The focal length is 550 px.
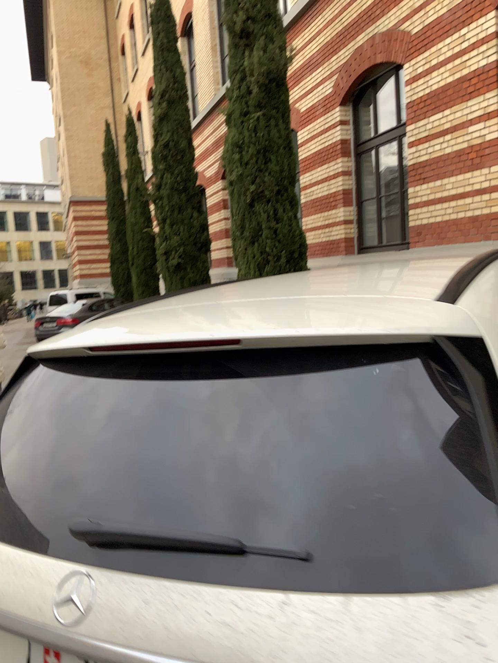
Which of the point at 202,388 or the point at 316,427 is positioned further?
the point at 202,388

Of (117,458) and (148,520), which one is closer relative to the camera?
(148,520)

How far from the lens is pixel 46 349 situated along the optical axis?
4.12ft

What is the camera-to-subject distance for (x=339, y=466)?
830mm

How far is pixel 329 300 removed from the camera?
112cm

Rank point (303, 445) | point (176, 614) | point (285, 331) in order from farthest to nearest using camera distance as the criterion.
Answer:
point (285, 331)
point (303, 445)
point (176, 614)

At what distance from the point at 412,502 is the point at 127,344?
1.98ft

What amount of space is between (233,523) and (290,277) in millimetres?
880

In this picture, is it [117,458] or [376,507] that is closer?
[376,507]

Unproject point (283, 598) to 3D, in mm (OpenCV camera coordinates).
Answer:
(47, 368, 742)

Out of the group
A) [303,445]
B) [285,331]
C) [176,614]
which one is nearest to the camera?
[176,614]

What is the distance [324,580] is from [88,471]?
0.48m

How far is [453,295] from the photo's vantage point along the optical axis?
1.14 m

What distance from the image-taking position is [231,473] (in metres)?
0.88

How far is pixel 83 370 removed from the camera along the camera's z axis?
1229mm

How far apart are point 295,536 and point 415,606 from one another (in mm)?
176

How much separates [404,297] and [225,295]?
0.48 metres

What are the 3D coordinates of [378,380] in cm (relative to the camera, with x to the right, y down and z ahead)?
(22, 9, 91)

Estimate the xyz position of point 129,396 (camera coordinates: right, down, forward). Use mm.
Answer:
(-231, 141, 1080)

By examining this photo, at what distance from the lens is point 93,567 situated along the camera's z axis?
875mm

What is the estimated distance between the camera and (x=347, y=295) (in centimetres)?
115

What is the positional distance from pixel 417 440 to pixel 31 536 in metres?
0.69

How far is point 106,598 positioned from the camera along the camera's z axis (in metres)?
0.83
